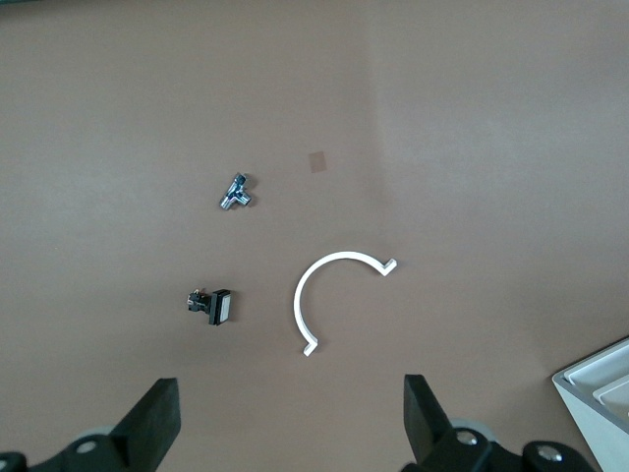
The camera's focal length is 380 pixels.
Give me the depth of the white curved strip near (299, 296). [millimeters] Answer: Around 582 millimeters.
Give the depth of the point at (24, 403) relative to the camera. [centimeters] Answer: Around 62.5 centimeters.
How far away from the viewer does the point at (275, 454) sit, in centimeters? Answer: Around 61.5 centimeters.
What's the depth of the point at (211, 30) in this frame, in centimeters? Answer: Around 57.3 centimeters.
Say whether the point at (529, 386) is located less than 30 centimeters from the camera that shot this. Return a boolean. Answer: False
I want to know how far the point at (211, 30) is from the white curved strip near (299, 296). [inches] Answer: Around 16.7 inches.
